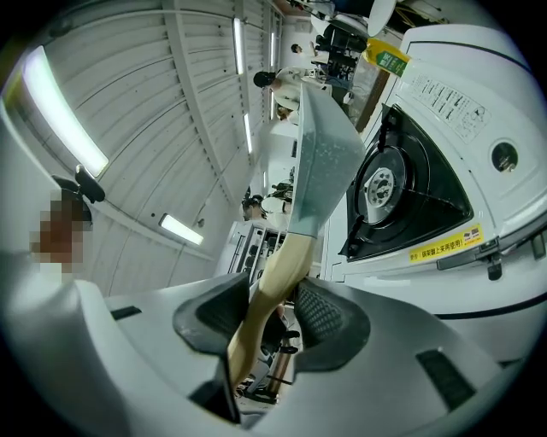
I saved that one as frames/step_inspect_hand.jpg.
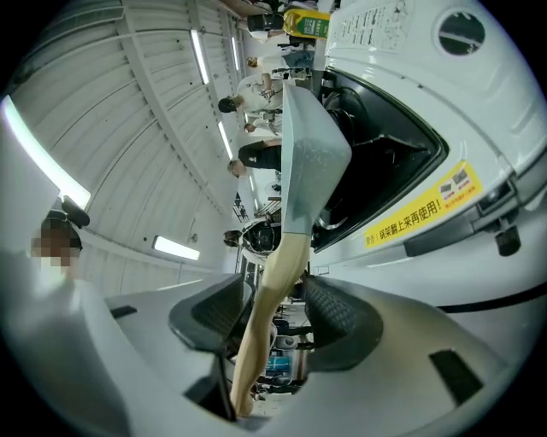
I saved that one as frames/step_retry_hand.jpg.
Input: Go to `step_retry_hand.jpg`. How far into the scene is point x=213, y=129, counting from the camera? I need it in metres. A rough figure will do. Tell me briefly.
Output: Measured from the camera, point x=213, y=129 is 3.1 m away.
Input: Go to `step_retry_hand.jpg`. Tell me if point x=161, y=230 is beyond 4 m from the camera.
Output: No
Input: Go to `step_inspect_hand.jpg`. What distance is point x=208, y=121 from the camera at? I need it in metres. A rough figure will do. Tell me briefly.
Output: By my estimate, point x=208, y=121 is 2.1 m from the camera.
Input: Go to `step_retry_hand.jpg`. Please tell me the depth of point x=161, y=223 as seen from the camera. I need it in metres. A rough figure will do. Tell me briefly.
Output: The distance from the camera to point x=161, y=223 is 1.8 m.
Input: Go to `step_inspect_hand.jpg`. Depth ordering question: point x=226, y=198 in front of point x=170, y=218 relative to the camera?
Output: No
